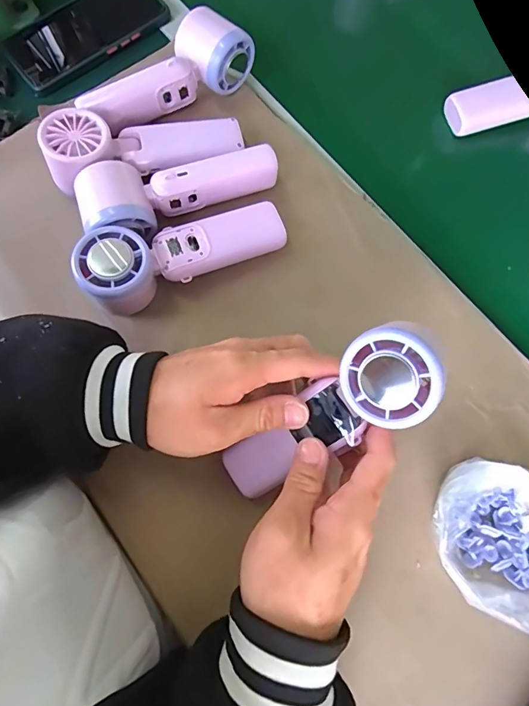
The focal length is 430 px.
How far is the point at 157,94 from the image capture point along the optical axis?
1.152 ft

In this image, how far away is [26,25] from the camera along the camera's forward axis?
1.299 ft

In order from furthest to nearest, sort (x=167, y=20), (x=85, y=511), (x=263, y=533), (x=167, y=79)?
(x=167, y=20) > (x=167, y=79) > (x=85, y=511) > (x=263, y=533)

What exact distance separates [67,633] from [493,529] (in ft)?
0.931

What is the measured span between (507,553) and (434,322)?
0.174m

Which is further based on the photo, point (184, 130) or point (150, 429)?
point (184, 130)

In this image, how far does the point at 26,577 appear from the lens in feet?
0.757

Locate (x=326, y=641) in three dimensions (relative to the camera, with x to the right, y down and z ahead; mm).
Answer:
(31, 141, 232)

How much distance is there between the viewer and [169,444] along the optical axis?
26.2cm

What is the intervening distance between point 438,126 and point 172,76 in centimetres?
27.6

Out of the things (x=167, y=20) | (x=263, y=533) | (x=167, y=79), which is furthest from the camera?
(x=167, y=20)

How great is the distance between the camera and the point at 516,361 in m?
0.350

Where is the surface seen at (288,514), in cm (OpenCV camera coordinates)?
(1.3, 8.5, 24.3)

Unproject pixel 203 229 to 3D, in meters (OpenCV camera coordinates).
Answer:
(-0.049, -0.100, 0.333)

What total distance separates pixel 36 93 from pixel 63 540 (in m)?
0.395

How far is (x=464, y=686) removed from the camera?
12.46 inches

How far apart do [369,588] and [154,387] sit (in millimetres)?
211

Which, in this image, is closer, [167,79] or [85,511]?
[85,511]

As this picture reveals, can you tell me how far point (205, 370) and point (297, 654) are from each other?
14.9 cm

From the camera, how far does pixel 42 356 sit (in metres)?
0.256

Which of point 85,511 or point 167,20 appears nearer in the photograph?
point 85,511

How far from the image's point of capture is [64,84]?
15.50 inches

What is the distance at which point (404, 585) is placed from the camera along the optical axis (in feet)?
1.069
